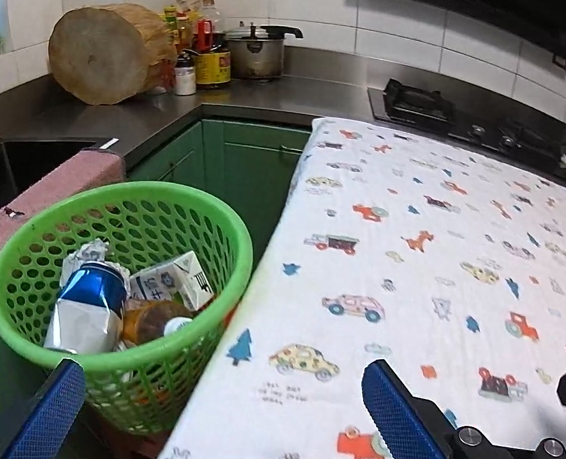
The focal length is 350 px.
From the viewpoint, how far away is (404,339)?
0.265 meters

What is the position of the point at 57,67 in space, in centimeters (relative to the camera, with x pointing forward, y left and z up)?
(80.1, 64.5, 51.7)

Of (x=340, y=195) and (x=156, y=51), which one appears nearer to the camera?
(x=340, y=195)

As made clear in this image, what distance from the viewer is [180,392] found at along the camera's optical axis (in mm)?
315

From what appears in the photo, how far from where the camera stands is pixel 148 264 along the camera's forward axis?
0.455m

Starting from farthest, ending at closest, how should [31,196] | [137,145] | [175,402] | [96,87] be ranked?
1. [96,87]
2. [137,145]
3. [31,196]
4. [175,402]

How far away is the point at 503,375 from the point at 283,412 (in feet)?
0.645

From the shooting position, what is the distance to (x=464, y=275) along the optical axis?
13.39 inches

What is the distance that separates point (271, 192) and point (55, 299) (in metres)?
0.671

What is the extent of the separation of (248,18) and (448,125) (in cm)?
81.5

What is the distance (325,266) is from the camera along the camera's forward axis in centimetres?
33.0

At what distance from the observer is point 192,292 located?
392mm

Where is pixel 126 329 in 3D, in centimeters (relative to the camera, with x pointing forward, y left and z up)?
(31.0, 15.5, -9.9)

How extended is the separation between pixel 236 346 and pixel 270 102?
0.761m

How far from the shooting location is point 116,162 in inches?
20.65

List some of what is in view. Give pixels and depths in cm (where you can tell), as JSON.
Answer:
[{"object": "white cap", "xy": [178, 326]}, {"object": "dusty pink towel", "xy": [12, 224]}, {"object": "round green perforated plastic basket", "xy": [120, 216], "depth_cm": 40.9}, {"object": "bright green perforated basket", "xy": [40, 261], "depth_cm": 33.6}, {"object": "small white carton", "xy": [173, 279], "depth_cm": 38.5}, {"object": "blue-and-silver crushed can", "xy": [92, 303], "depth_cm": 29.1}]

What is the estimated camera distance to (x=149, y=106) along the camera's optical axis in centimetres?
81.5

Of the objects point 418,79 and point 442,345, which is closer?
point 442,345
